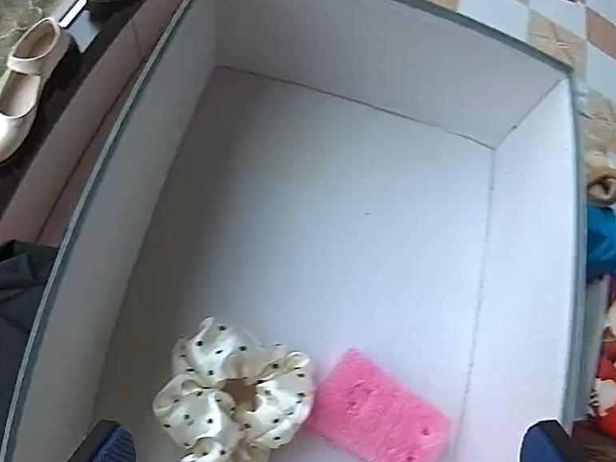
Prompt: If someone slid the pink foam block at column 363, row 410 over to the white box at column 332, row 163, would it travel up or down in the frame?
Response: Up

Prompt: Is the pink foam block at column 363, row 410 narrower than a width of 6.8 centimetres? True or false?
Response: True

